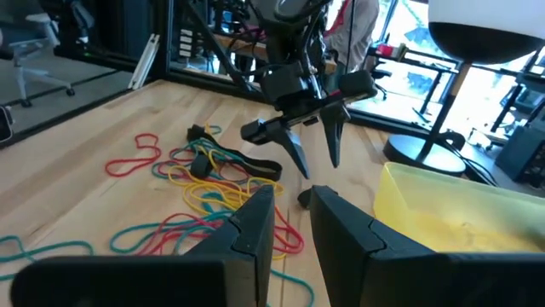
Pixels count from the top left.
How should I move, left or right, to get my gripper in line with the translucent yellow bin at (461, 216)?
right
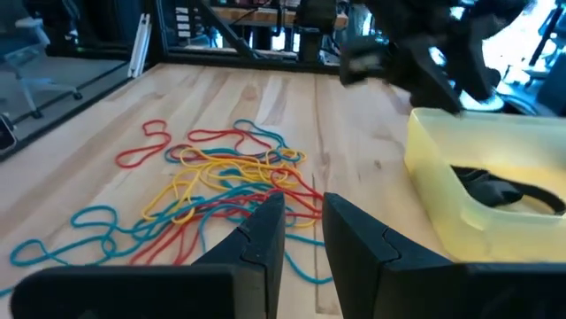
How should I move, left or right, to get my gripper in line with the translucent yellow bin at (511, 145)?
right
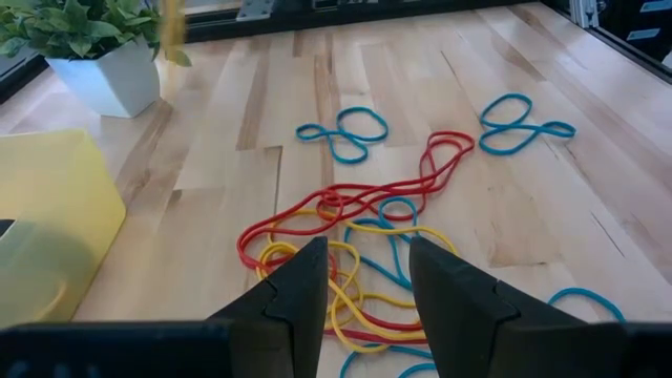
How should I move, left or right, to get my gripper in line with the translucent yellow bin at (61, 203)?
left
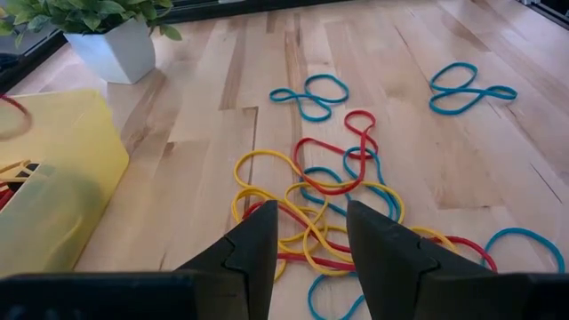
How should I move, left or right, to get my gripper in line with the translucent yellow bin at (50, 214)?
left
